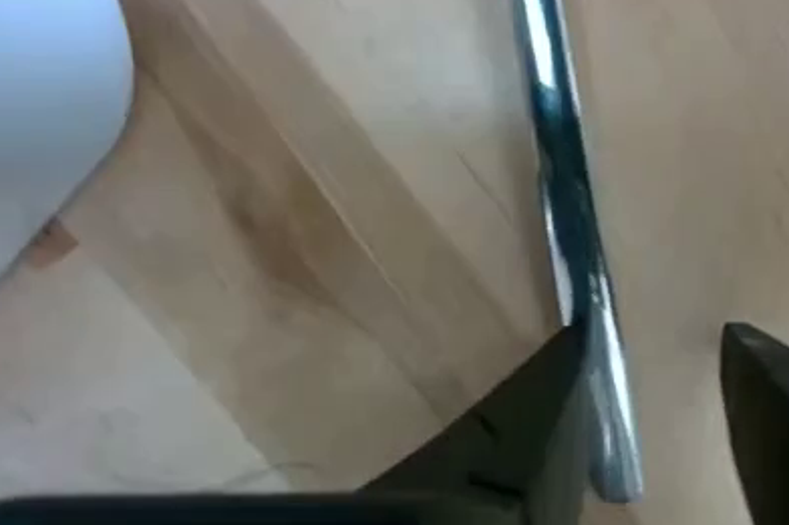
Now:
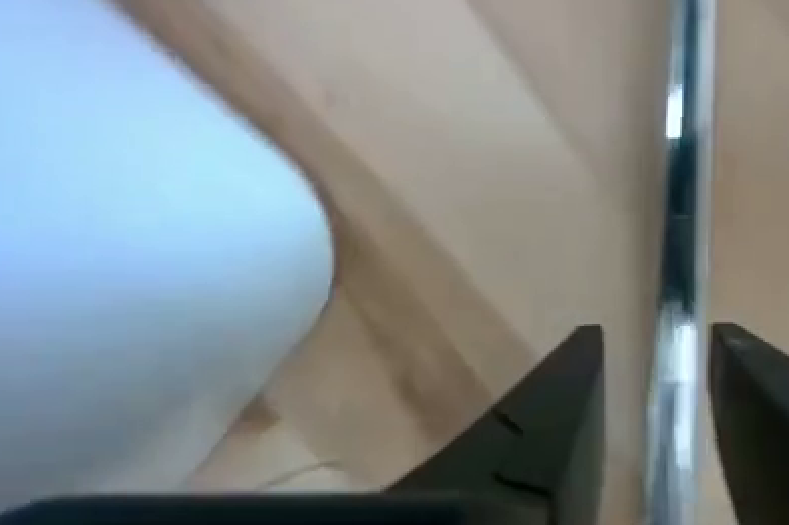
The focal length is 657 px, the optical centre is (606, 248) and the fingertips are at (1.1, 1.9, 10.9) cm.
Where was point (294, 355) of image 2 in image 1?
[100, 171]
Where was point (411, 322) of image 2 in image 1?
[243, 130]
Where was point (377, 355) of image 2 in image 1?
[203, 169]
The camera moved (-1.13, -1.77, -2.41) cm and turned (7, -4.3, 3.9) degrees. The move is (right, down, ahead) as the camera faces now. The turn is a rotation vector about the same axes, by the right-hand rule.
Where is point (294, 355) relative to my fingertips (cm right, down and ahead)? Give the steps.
Same point in image 1: (100, 171)
Lens distortion: small
Without the rotation = (100, 171) rotated by (-7, 4.3, -3.9) degrees = (175, 284)
Shift in x = 175 − 294 = -119 px
Pixels from centre = 175 − 606 = -431 px
Depth = (focal length × move right − pixels from centre × move ahead) / shift = (657 × (-1.13) − (-431) × (-2.41)) / (-119) = (-742.41 − 1038.71) / (-119) = -1781.12 / (-119) = 15.0 cm
Right of the camera = (x − centre x) × depth / focal length = (294 − 606) × 15.0 / 657 = -7.1 cm
Down from the camera = (y − centre y) × depth / focal length = (355 − 248) × 15.0 / 657 = 2.4 cm
From the fingertips = (right, down, depth) − fingertips = (-7.1, 2.4, 15.0) − (1.1, 1.9, 10.9) = (-8.2, 0.5, 4.1) cm
Would the fingertips close on that exact spot? no
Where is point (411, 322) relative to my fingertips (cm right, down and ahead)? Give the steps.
Same point in image 1: (243, 130)
Lens distortion: small
Without the rotation = (243, 130) rotated by (-7, 4.3, -3.9) degrees = (305, 236)
Shift in x = 305 − 411 = -106 px
Pixels from centre = 305 − 606 = -301 px
Depth = (focal length × move right − pixels from centre × move ahead) / shift = (657 × (-1.13) − (-301) × (-2.41)) / (-106) = (-742.41 − 725.41) / (-106) = -1467.82 / (-106) = 13.8 cm
Right of the camera = (x − centre x) × depth / focal length = (411 − 606) × 13.8 / 657 = -4.1 cm
Down from the camera = (y − centre y) × depth / focal length = (322 − 248) × 13.8 / 657 = 1.6 cm
From the fingertips = (right, down, depth) − fingertips = (-4.1, 1.6, 13.8) − (1.1, 1.9, 10.9) = (-5.2, -0.3, 2.9) cm
Would the fingertips close on that exact spot? no
